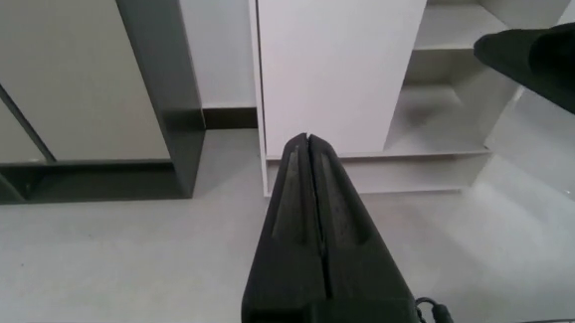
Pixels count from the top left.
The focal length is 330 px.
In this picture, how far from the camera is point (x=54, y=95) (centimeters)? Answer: 52.0 cm.
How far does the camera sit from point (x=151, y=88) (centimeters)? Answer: 52.3 cm.
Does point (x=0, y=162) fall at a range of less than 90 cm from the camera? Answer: Yes.
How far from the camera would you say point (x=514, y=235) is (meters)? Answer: 0.678 m.
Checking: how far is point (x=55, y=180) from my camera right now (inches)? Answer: 28.7 in.
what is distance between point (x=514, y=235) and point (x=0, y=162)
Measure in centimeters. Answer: 103.8 cm.
